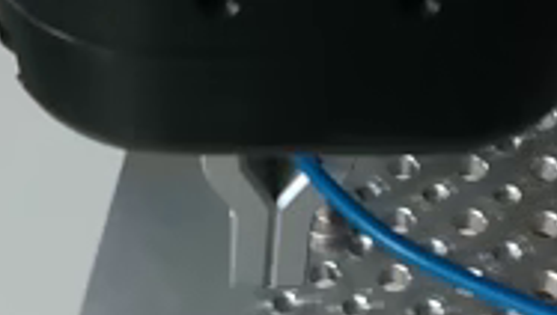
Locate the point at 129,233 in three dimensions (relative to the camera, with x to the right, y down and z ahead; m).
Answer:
(-0.047, 0.024, 0.282)

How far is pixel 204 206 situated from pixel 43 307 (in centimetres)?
5.9

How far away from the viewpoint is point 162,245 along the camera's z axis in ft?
0.911

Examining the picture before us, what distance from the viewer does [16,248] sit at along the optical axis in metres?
0.289

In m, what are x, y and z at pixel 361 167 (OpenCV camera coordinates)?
(0.026, 0.003, 0.286)

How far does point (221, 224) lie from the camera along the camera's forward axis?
280 mm

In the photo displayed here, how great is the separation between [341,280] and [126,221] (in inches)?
2.84

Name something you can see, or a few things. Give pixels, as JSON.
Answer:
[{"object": "blue cable", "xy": [528, 307]}]

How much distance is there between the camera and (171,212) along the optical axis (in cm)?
28.5

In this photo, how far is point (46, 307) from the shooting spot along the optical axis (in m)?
0.272

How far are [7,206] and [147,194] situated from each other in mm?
50

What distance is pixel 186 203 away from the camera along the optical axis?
0.940 ft

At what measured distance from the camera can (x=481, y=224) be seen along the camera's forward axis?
0.269 metres

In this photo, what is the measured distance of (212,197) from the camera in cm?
28.7
